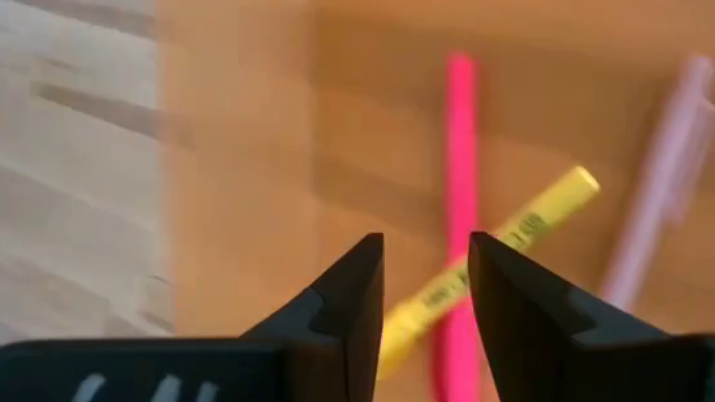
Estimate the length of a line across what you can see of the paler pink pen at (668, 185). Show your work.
Actual size ≈ 1.7 cm
Opposite edges: (640, 175), (691, 193)
Apparent size = √((691 − 640)² + (193 − 175)²) = 54 px
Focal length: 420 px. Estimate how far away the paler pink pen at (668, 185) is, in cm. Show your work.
Depth = focal length × actual size / apparent size = 420 × 1.7 / 54 = 13.2 cm
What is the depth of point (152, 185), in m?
0.201
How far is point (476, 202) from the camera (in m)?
0.154
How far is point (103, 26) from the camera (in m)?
0.202
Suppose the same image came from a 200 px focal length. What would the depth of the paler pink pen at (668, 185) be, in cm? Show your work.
Depth = focal length × actual size / apparent size = 200 × 1.7 / 54 = 6.3 cm
